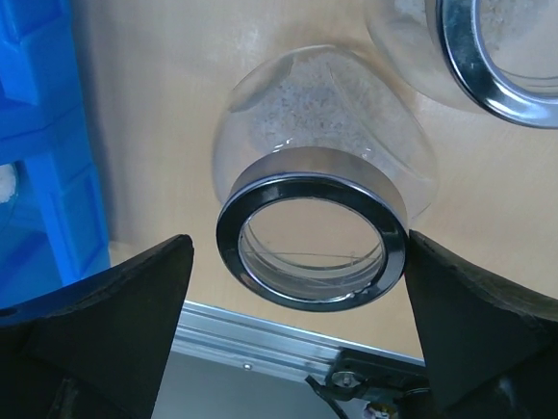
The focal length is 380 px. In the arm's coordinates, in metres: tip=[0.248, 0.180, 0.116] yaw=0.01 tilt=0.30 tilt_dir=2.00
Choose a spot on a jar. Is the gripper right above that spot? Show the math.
Jar: pixel (323, 164)
Where the gripper would land: (319, 140)
Error right in the image: about 0.011 m
Error up in the image: about 0.040 m (measured in the arm's xy plane; from this camera angle, the point appears below the landing spot)
Image right, in the arm's axes = (cos(yaw), sin(yaw)) = (cos(0.01), sin(0.01)) = (1.000, 0.010)
Image up, in the arm's axes = (-sin(yaw), cos(yaw)) = (-0.010, 1.000)
Move = error right * image right + error up * image up = 0.011 * (1.000, 0.010) + 0.040 * (-0.010, 1.000) = (0.011, 0.040) m
New position = tip + move = (0.248, 0.180) + (0.011, 0.040) = (0.259, 0.220) m
Length of the move = sqrt(0.011^2 + 0.040^2) = 0.041 m
Lined up (within 0.02 m)? 0.041 >= 0.02, so no
